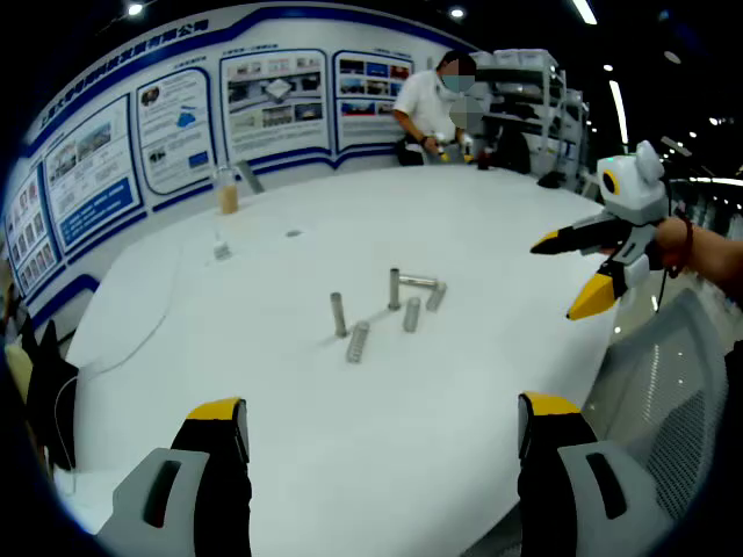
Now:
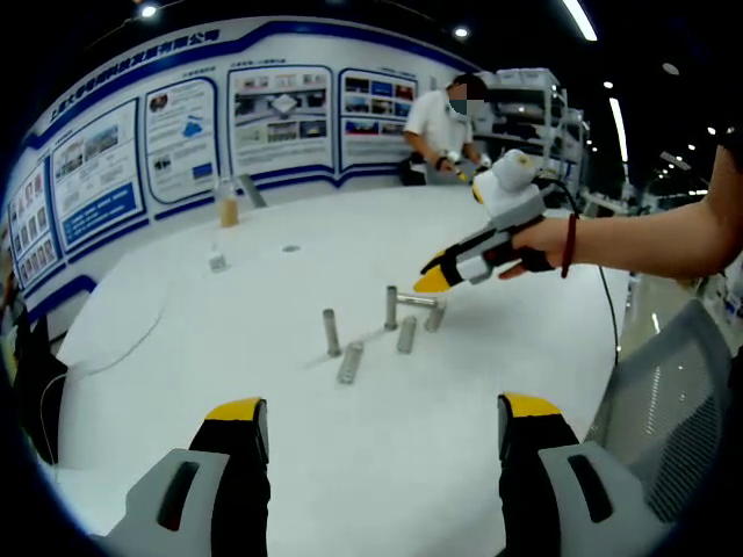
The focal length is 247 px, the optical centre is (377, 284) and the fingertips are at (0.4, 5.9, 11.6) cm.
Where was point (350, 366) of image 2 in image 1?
[357, 346]
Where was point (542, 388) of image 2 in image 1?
[542, 367]
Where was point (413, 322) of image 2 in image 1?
[417, 302]
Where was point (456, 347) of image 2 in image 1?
[458, 326]
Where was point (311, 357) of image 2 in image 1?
[320, 338]
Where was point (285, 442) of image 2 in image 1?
[297, 424]
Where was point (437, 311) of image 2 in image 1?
[437, 291]
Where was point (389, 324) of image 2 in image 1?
[393, 304]
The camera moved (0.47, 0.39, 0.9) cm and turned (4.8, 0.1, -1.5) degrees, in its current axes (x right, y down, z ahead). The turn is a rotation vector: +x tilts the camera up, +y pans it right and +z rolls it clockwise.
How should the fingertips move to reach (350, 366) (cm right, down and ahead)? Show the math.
In image 1: (357, 346)
Lens distortion: small
With the camera's turn undone = (357, 346) rotated by (-4.8, -0.1, 1.5) degrees = (354, 368)
Parallax in x = 354 - 350 = 4 px, too small to triangulate
Depth by eye: about 25.0 cm
Right of the camera: about -2.9 cm
Down from the camera: about 8.7 cm
Offset = (right, down, depth) - fingertips = (-2.9, 8.7, 25.0) - (0.4, 5.9, 11.6) = (-3.3, 2.8, 13.4) cm
Between the fingers? no
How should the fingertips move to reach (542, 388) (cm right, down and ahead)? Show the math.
In image 1: (542, 367)
Lens distortion: too large to triangulate
Depth by eye: about 20.7 cm
Right of the camera: about 18.0 cm
Down from the camera: about 11.3 cm
Offset = (right, down, depth) - fingertips = (18.0, 11.3, 20.7) - (0.4, 5.9, 11.6) = (17.6, 5.4, 9.1) cm
Between the fingers? no
